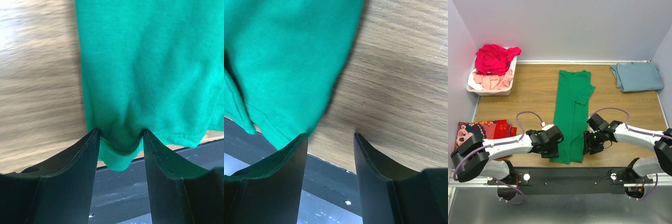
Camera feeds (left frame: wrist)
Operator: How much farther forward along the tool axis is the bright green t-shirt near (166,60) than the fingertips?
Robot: Something like 3.0 cm.
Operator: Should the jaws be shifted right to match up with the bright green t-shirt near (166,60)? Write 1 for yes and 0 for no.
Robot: 1
